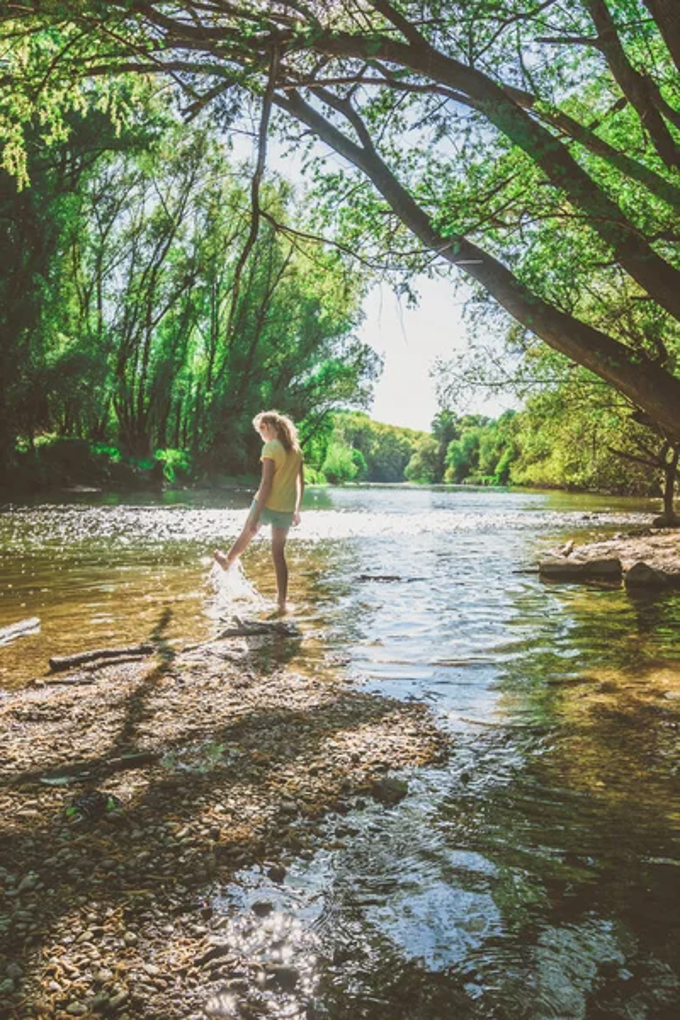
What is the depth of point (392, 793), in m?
4.137
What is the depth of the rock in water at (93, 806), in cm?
374.4
